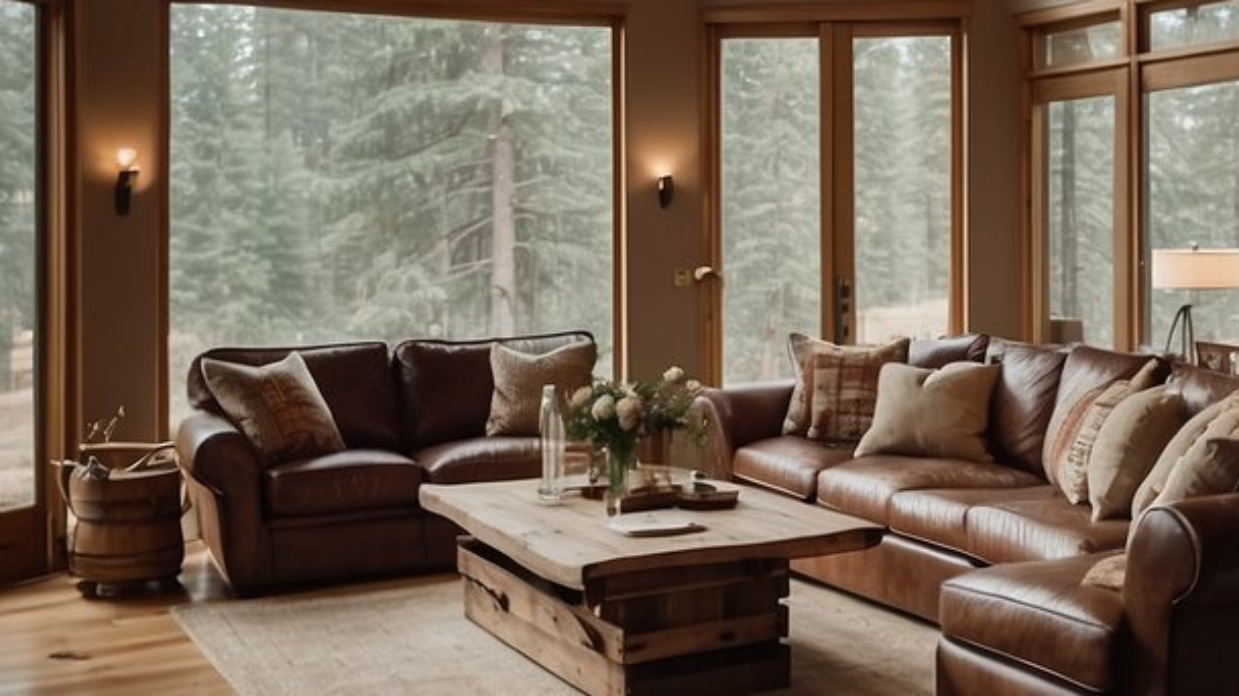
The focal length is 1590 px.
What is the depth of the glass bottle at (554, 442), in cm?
526.2
